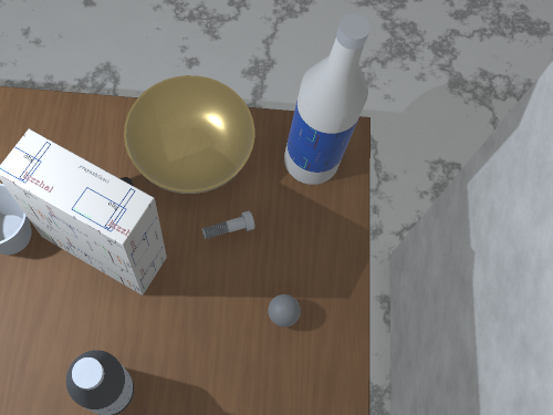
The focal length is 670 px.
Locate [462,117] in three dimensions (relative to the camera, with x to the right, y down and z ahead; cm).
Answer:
(47.1, -22.8, 173.8)

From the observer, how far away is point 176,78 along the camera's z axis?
89.7 cm

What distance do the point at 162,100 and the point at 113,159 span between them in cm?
10.5

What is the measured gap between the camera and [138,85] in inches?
66.49

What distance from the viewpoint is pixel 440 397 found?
114.9 cm

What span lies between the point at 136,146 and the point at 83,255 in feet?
0.540

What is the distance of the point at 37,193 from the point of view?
66.3 centimetres

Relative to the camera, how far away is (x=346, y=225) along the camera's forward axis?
90.5 centimetres

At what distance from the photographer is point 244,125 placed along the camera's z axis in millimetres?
903

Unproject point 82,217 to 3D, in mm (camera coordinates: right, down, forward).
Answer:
(-193, 10, 658)

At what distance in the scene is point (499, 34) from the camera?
6.044 feet

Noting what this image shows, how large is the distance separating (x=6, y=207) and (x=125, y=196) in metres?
0.262

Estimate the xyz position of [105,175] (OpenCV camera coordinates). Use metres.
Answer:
(-0.174, -0.033, 0.676)

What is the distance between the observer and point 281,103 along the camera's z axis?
1707 millimetres

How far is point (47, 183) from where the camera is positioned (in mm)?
667
